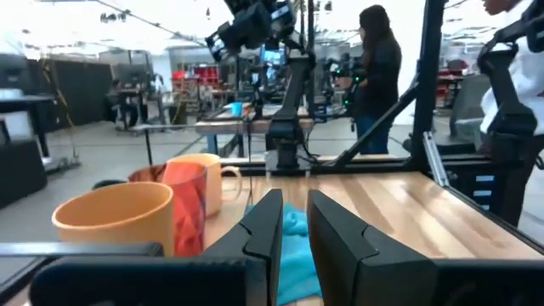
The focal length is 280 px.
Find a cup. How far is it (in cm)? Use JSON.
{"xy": [121, 212], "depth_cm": 25.1}
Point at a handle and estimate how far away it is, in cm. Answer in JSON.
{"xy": [239, 189], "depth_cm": 55.2}
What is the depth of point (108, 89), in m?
5.293
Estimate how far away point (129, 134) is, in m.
5.391
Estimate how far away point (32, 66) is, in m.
3.755
